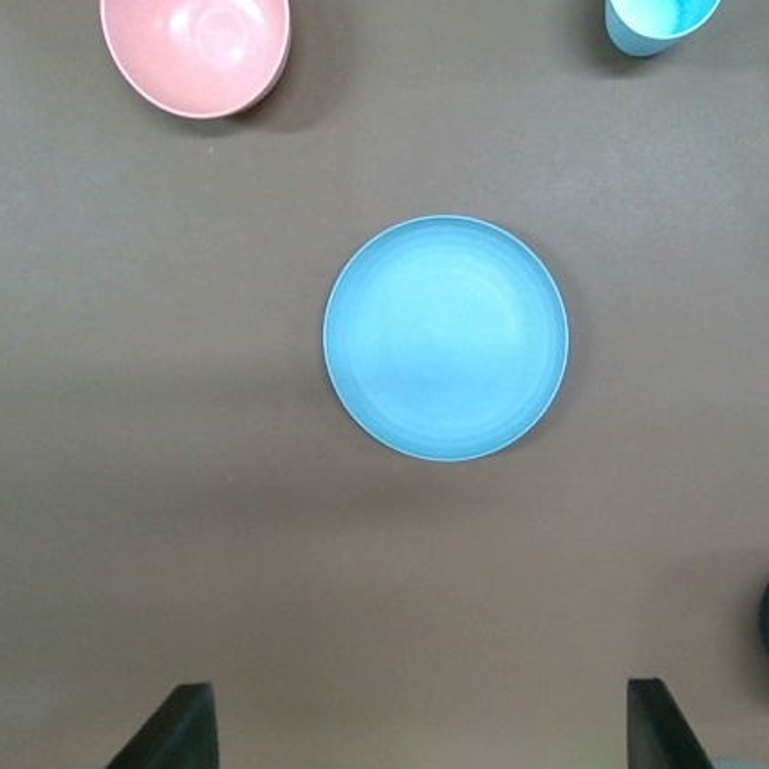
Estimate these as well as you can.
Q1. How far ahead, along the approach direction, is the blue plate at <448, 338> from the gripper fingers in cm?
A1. ~43.9 centimetres

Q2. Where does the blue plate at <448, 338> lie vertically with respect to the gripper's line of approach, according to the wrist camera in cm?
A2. Up 9.2 centimetres

